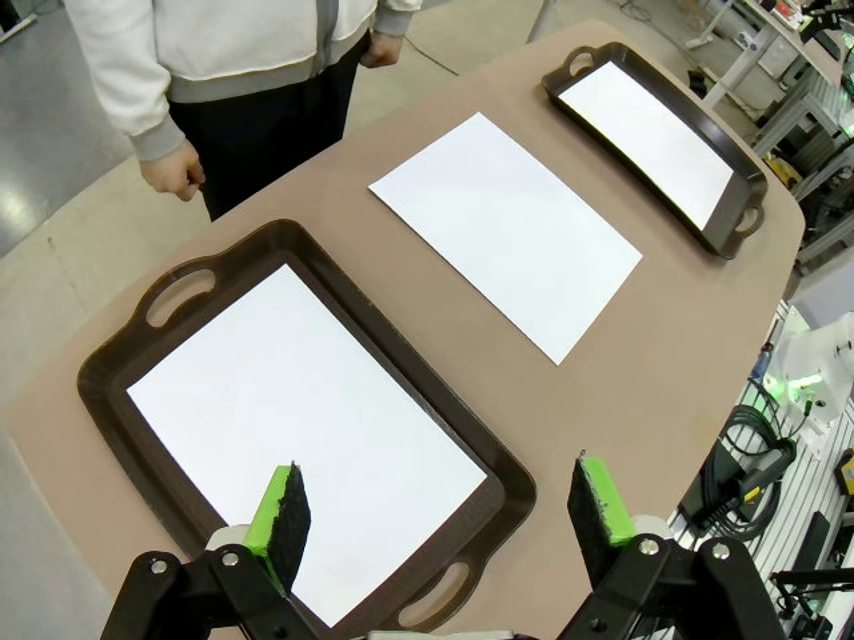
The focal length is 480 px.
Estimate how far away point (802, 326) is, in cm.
79.3
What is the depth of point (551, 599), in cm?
42.2
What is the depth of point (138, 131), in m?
0.47
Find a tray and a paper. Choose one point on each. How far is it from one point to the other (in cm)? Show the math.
Tray: pixel (499, 506), depth ≈ 44.2 cm
Paper: pixel (497, 214), depth ≈ 56.6 cm
Difference across the image ≈ 31.0 cm
Depth difference = 56.6 − 44.2 = 12.4 cm
Total distance = √(difference across the image² + depth difference²) = √(31.0² + 12.4²) = 33.4 cm
